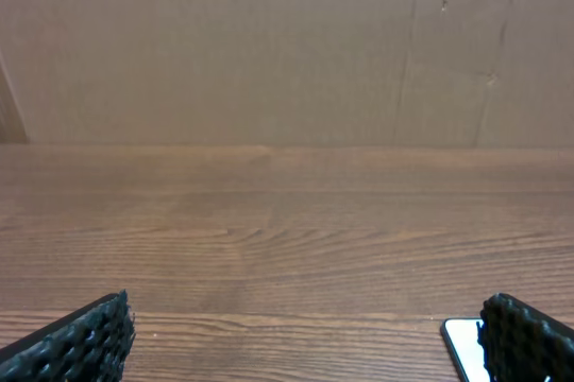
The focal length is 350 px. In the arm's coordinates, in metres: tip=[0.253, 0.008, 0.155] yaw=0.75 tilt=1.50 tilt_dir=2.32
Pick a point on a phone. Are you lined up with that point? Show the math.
Phone: pixel (459, 328)
Spot straight below the gripper: below the picture
Error right in the picture ≈ 0.135 m
Error up in the picture ≈ 0.120 m
Picture right, in the arm's axes = (cos(yaw), sin(yaw)) = (cos(0.75), sin(0.75)) = (0.732, 0.682)
Picture up, in the arm's axes = (-sin(yaw), cos(yaw)) = (-0.682, 0.732)
Move = error right * picture right + error up * picture up = 0.135 * (0.732, 0.682) + 0.120 * (-0.682, 0.732) = (0.017, 0.180) m
New position = tip + move = (0.253, 0.008) + (0.017, 0.180) = (0.270, 0.188) m
Length of the move = sqrt(0.017^2 + 0.180^2) = 0.181 m
Lined up (within 0.02 m)? 0.181 >= 0.02, so no
